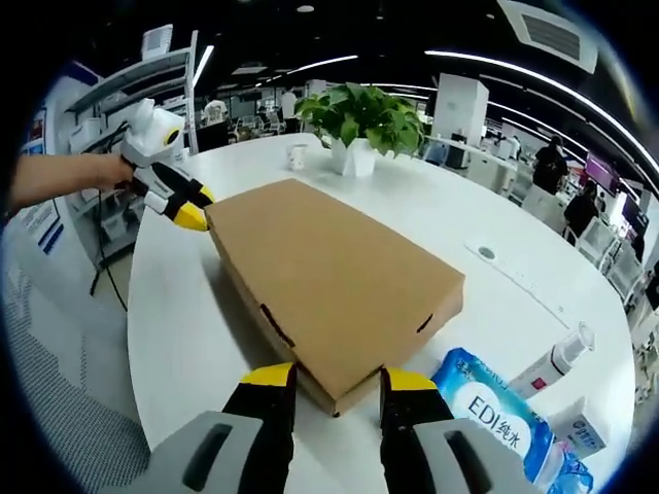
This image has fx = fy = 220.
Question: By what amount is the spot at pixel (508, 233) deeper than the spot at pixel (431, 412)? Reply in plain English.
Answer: Along the depth axis, the spot at pixel (508, 233) lies beyond the spot at pixel (431, 412) by 0.393 metres.

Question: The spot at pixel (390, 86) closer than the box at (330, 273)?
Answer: no

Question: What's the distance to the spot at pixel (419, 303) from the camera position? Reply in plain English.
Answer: Along the camera's viewing axis, the spot at pixel (419, 303) is 0.142 metres out.

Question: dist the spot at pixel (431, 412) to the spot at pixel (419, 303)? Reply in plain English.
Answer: Taking depth into account, the spot at pixel (431, 412) and the spot at pixel (419, 303) are 0.087 metres apart.

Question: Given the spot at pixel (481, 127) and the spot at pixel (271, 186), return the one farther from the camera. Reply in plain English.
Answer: For the spot at pixel (481, 127) versus the spot at pixel (271, 186), the deeper object is the spot at pixel (481, 127).

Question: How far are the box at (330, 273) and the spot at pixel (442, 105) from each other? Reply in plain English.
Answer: Straight-line distance, the box at (330, 273) to the spot at pixel (442, 105): 5.798 metres.

